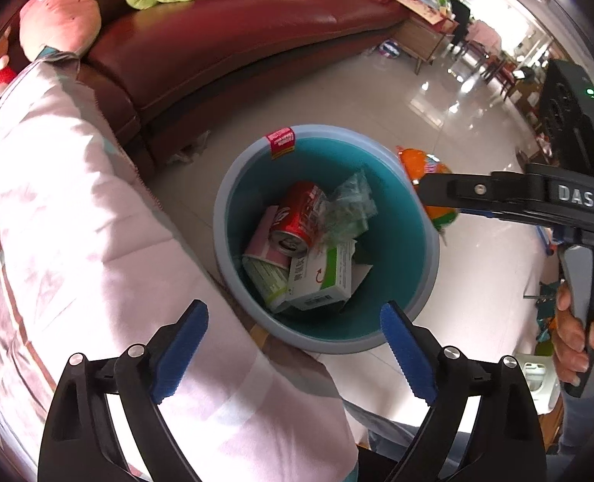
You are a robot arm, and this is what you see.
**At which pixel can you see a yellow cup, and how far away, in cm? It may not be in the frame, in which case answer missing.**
missing

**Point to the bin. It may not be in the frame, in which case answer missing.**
222,206

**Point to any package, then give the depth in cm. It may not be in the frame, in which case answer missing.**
434,168, 12.0 cm

